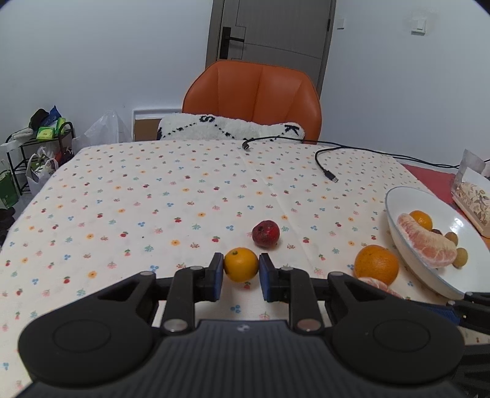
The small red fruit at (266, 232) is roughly 2.5 cm across.
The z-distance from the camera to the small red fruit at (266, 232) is 19.6 cm.
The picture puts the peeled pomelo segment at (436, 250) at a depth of 17.2 cm.
